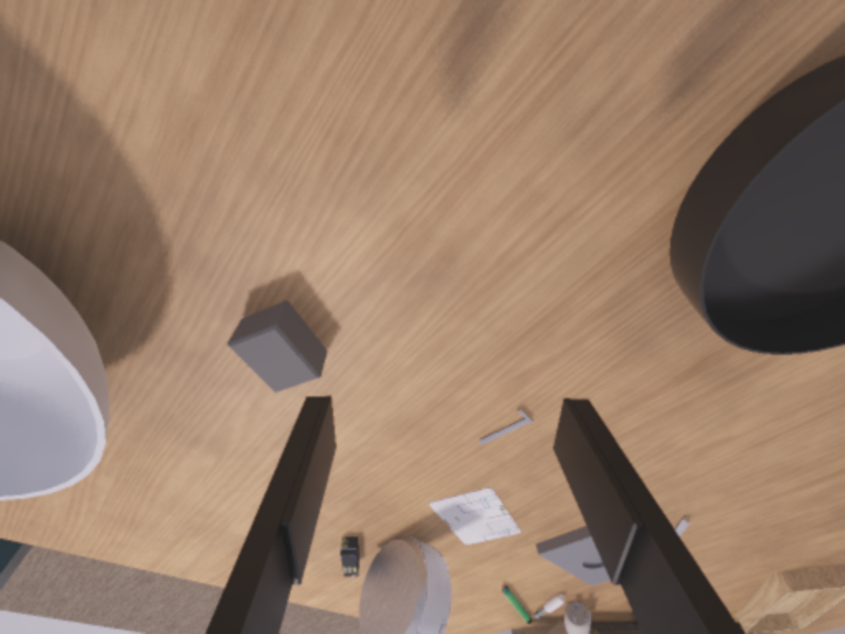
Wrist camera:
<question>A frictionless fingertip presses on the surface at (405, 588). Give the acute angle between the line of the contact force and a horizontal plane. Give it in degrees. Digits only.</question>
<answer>0</answer>
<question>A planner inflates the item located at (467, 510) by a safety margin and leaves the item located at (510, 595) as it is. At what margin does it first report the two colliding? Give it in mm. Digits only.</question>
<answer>104</answer>
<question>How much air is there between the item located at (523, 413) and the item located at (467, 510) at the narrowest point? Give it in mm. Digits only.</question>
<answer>61</answer>
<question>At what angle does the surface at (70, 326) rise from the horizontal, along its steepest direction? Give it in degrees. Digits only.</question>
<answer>59</answer>
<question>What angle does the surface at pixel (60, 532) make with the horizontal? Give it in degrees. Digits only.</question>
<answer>0</answer>
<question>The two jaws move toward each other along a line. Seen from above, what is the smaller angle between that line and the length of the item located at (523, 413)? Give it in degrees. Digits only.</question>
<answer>40</answer>
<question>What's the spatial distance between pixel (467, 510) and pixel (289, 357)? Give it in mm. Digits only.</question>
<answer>223</answer>
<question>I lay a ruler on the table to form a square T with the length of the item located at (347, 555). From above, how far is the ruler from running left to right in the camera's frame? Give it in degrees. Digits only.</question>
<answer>5</answer>
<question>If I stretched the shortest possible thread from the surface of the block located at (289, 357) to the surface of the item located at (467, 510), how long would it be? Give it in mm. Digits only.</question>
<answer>177</answer>
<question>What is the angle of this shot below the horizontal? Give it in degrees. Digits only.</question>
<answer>53</answer>
